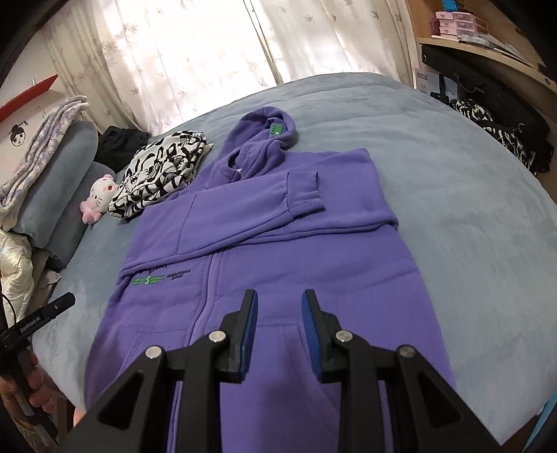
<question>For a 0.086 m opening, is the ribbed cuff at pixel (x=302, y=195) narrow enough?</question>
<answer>yes</answer>
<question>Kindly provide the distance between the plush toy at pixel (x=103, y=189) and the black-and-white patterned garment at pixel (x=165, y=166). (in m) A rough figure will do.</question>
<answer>It comes to 0.43 m.</answer>
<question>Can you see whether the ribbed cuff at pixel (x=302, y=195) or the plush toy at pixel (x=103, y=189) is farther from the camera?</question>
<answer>It's the plush toy.</answer>
